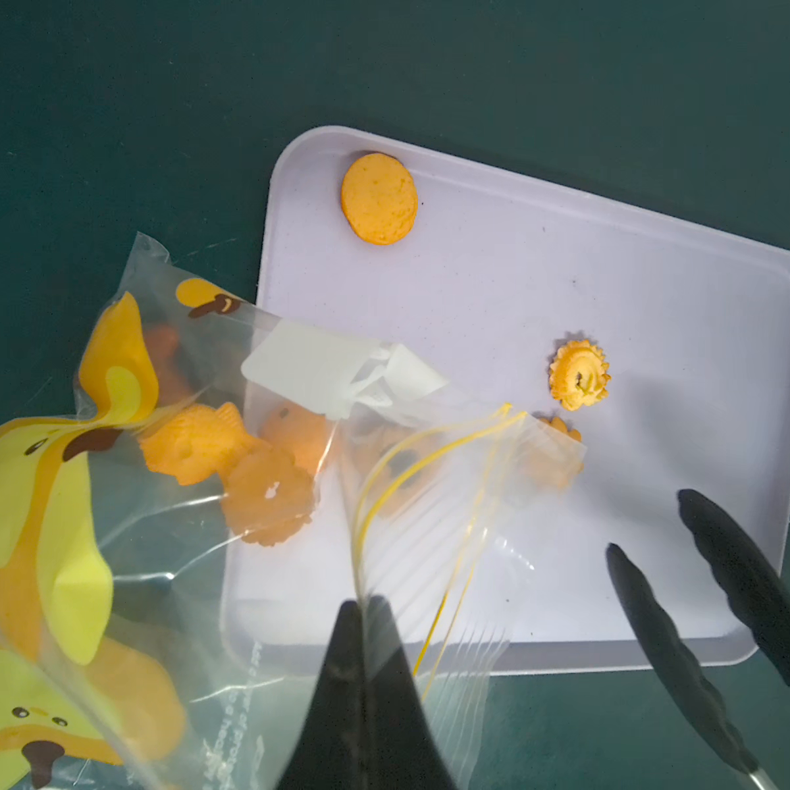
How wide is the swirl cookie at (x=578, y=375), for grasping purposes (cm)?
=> Around 3.9 cm across.
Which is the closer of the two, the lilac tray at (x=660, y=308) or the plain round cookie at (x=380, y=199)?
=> The plain round cookie is closer.
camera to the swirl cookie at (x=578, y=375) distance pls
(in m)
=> 0.270 m.
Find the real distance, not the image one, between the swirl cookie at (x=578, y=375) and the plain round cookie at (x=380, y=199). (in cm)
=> About 15.4 cm, straight-line.
